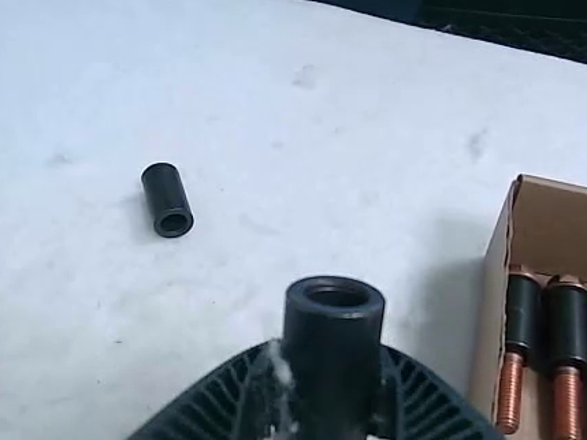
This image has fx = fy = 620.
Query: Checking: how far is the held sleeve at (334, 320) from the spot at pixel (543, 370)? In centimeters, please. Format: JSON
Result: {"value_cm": 15.2}
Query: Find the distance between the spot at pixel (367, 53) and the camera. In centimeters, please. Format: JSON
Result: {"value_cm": 40.4}
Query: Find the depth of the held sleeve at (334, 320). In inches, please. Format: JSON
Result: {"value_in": 4.7}
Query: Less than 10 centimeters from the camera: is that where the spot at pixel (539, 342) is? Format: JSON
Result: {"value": false}
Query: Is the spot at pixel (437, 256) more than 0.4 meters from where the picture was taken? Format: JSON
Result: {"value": false}
